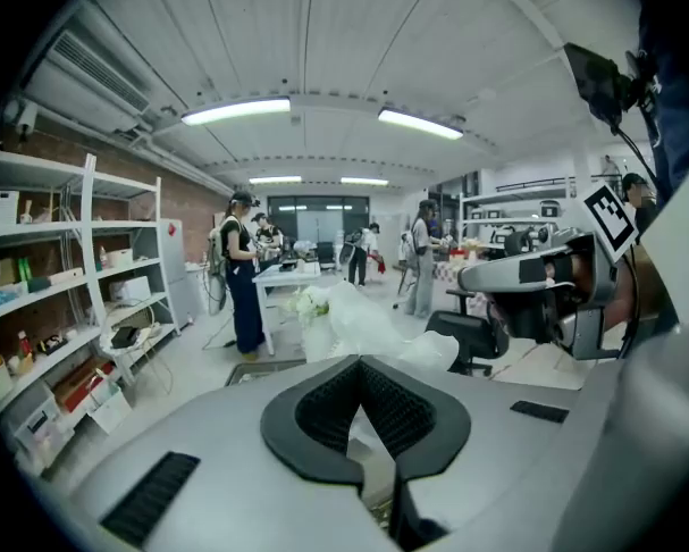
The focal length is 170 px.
point <242, 323> depth value - 149 cm
farther item, point <316, 126> vs point <252, 149> - Point <252, 149>
distance camera to point <229, 166> - 299 cm
point <229, 166> → point <316, 126> length - 222 cm
